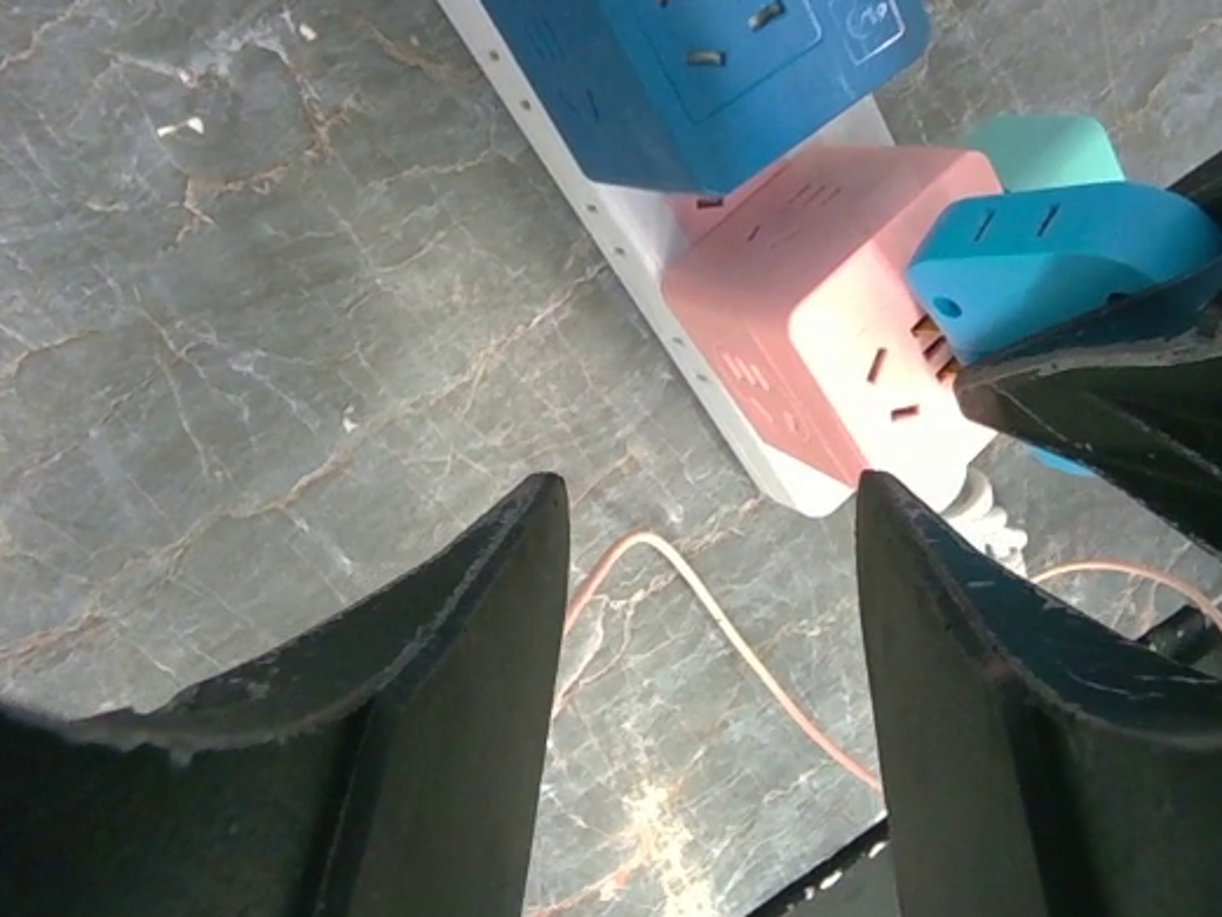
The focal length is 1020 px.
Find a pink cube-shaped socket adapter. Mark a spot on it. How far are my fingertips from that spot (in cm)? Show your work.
Where the fingertips would meet: pixel (709, 498), depth ≈ 14.9 cm
Pink cube-shaped socket adapter: pixel (805, 322), depth ≈ 19.7 cm
Ahead = object depth − fingertip depth = 19.7 − 14.9 = 4.8 cm
Right of the fingertips ≈ 1.8 cm
Down from the fingertips ≈ -2.8 cm
Straight-line distance = √(ahead² + right² + down²) = √(4.8² + 1.8² + (-2.8)²) = 5.8 cm
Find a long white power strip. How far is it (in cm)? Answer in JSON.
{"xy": [627, 226], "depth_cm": 24.1}
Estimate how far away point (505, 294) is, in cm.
25.7
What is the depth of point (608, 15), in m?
0.17
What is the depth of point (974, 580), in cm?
10.1
